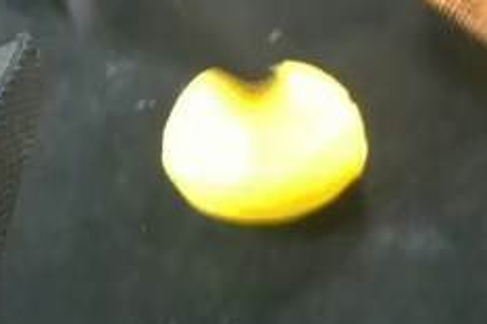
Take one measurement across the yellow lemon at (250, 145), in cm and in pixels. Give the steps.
Real size ≈ 8.1 cm
Edge pixels: (162, 155), (363, 133)
Apparent size = √((363 - 162)² + (155 - 133)²) = 202 px
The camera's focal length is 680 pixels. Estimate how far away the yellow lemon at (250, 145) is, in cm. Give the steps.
Distance from the camera = focal length × real size / apparent size = 680 × 8.1 / 202 = 27.3 cm
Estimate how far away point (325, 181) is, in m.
0.258
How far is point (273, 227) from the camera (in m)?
0.288
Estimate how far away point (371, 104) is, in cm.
31.4
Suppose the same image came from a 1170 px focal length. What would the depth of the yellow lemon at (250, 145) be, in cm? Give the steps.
Distance from the camera = focal length × real size / apparent size = 1170 × 8.1 / 202 = 46.9 cm
